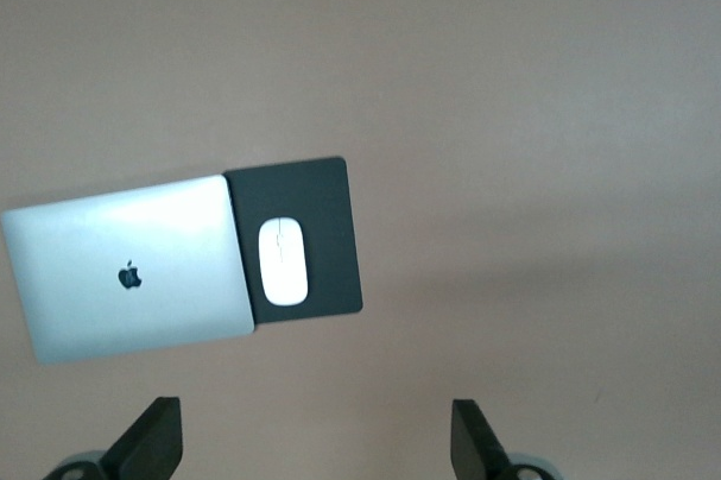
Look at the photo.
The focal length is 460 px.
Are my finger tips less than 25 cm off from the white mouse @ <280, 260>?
no

